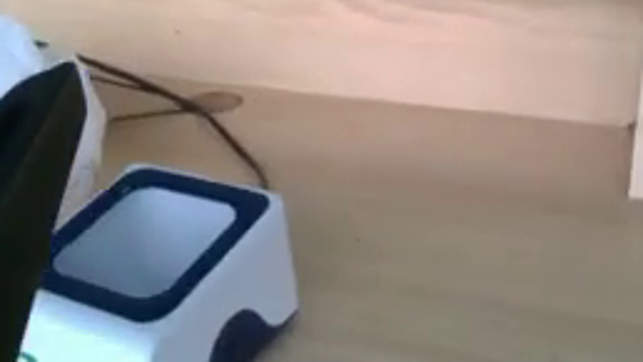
which of the scanner located at (150, 308) and pixel (599, 3) does the camera see from farther away Pixel (599, 3).
By what amount is pixel (228, 26) deeper than pixel (347, 275)? Approximately 9.8 in.
Give the 3D distance separating the scanner located at (150, 308) and pixel (472, 348). Approximately 6.1 in.
Between pixel (599, 3) and pixel (562, 358), what's the distance? Approximately 11.2 in.
What depth would a depth sensor at the camera report for pixel (128, 275)? Approximately 14.1 in.
Pixel (123, 198) to pixel (347, 275), how far? Approximately 5.1 in.
